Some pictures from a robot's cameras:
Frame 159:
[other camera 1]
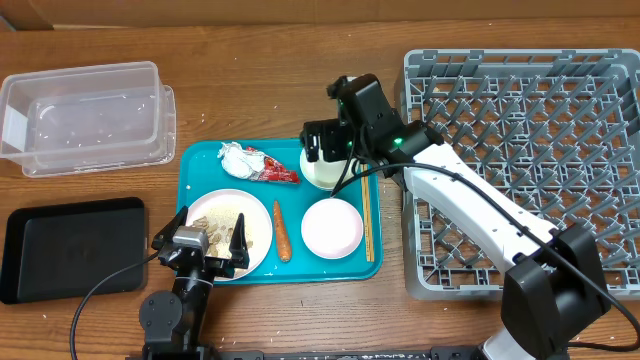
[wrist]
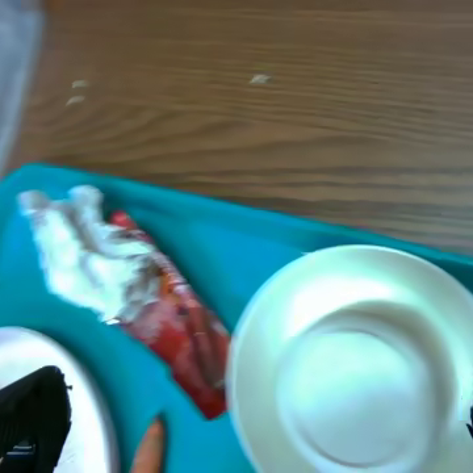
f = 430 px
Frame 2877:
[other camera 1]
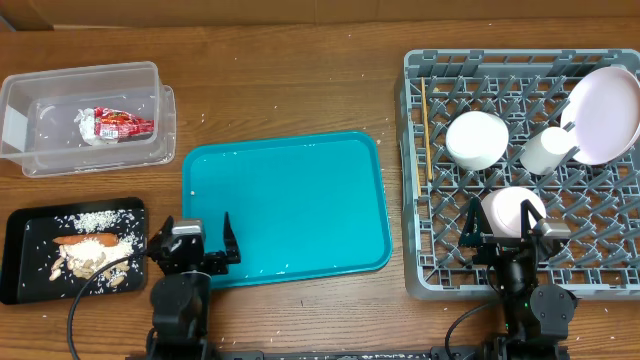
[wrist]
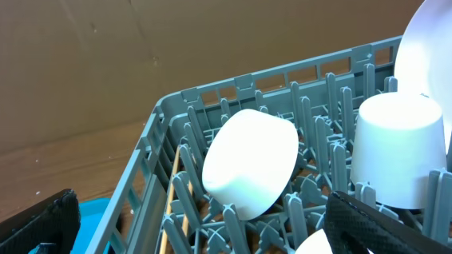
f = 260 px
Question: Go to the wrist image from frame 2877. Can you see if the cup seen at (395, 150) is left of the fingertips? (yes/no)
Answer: No.

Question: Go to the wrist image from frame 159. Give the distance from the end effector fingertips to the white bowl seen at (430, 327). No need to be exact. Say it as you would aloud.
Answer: Ten centimetres.

